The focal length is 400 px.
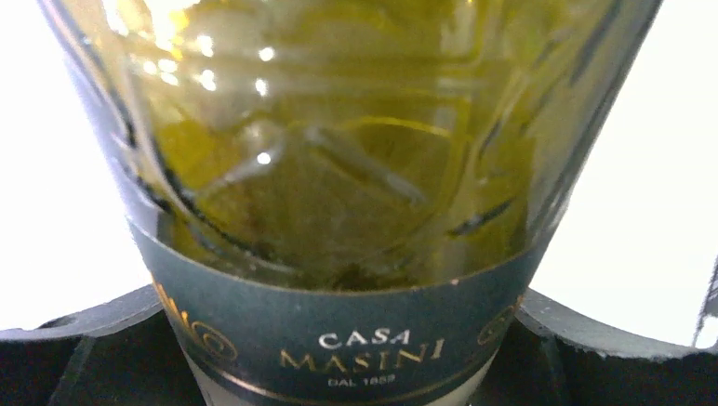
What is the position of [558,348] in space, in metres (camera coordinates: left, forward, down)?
(-0.035, 0.068, 0.025)

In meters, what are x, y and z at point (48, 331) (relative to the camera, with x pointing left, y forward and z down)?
(0.054, 0.071, 0.023)

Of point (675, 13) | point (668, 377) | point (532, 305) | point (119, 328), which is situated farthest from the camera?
point (675, 13)

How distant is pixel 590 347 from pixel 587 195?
407 millimetres

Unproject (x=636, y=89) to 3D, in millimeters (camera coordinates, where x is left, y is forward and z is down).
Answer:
(-290, 410, -119)

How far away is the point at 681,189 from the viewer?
0.37 m

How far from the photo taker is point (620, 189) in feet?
1.30

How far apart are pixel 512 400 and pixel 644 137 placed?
41.2 cm

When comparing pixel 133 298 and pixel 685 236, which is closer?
pixel 133 298

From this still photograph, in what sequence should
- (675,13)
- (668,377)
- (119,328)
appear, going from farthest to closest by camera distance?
(675,13)
(119,328)
(668,377)

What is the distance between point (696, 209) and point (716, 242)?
0.03m

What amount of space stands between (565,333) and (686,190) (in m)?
0.40

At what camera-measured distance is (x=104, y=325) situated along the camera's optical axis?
0.244 feet

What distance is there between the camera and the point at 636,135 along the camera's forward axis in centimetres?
39.9

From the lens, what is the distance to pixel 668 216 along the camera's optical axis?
14.44 inches

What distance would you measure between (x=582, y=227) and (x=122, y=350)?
433mm

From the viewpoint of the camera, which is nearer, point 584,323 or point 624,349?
point 624,349

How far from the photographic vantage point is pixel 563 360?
0.218 ft

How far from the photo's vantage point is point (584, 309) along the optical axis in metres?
0.39

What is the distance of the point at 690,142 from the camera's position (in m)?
0.37

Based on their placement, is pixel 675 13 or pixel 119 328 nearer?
pixel 119 328

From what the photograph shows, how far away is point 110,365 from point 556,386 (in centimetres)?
7.7

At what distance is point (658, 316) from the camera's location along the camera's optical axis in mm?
353
